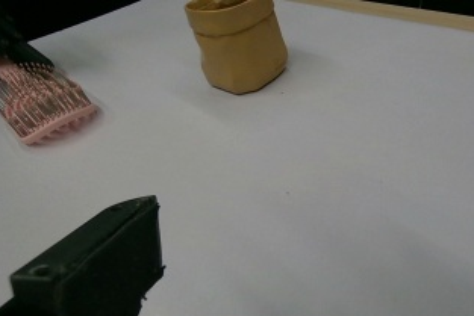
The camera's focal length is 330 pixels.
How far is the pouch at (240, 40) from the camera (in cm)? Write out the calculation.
True size ≈ 7.5 cm
Opposite edges: (201, 52), (279, 30)
Size in pixels = √((279 - 201)² + (52 - 30)²) = 81 px
Distance = focal length · true size / size in pixels = 330 · 7.5 / 81 = 30.6 cm
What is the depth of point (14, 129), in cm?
30.6
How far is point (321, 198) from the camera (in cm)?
21.0
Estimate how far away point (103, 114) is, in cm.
32.6
